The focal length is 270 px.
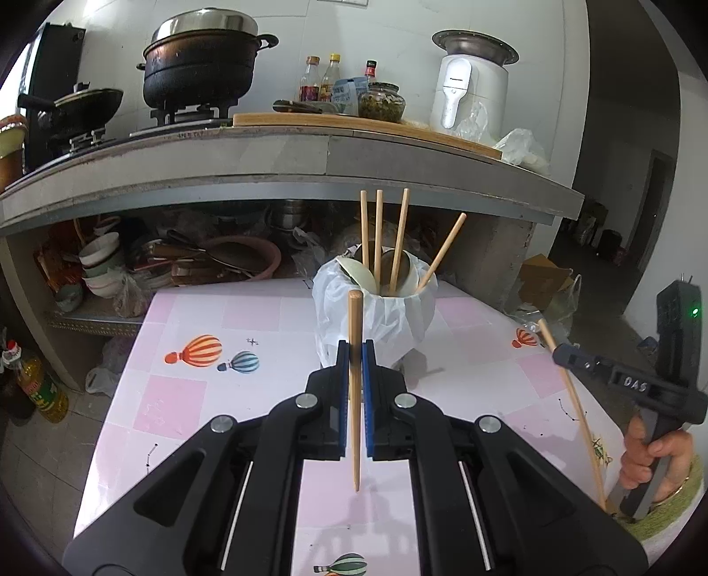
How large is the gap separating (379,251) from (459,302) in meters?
0.326

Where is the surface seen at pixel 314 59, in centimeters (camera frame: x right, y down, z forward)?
(-12.8, -68.1, 62.3)

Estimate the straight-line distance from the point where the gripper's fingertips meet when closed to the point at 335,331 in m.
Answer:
0.155

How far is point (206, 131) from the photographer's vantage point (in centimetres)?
28.1

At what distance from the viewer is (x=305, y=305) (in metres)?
0.468

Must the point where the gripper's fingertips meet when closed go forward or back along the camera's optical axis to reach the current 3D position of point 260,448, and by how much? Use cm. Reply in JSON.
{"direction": "back", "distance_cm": 7.5}

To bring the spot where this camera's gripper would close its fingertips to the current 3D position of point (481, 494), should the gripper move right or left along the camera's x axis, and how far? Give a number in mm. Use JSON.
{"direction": "right", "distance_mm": 33}

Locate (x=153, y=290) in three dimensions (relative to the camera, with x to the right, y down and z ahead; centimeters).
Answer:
(-51.5, 2.3, 55.2)

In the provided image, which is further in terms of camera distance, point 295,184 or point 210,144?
point 295,184

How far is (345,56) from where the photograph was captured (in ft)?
2.164

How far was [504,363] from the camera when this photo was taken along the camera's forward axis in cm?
40.7

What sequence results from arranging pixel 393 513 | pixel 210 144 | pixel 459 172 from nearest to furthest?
pixel 393 513, pixel 210 144, pixel 459 172

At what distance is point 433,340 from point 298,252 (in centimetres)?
42.1

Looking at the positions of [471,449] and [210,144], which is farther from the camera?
[210,144]

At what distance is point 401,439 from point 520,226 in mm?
616

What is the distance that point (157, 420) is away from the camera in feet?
0.791

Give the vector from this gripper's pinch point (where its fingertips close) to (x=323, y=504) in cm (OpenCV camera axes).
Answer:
(-3.3, 19.3, 7.7)

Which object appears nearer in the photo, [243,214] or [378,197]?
[378,197]

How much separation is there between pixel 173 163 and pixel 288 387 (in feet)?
1.141

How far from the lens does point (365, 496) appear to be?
8.69 inches

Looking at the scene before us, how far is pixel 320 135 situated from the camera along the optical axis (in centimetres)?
32.1

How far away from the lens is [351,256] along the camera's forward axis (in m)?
0.309

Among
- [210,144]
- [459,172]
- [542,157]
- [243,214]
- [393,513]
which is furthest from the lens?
[243,214]

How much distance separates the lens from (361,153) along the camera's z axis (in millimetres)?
344

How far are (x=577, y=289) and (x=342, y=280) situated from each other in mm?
1478

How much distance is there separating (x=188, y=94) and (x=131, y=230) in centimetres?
66.4

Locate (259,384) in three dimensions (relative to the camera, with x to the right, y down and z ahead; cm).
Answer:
(-12.8, 13.7, 32.9)
